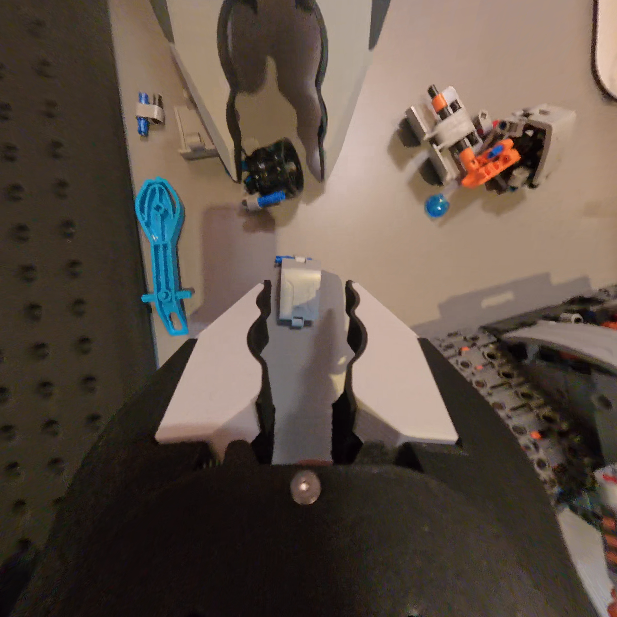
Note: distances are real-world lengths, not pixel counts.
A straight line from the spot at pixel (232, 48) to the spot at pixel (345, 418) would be 26.0 cm long.
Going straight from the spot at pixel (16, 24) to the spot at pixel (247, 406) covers 23.8 cm.
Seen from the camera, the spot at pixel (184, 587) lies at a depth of 3.8 cm.
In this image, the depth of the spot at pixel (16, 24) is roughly 13.9 cm.
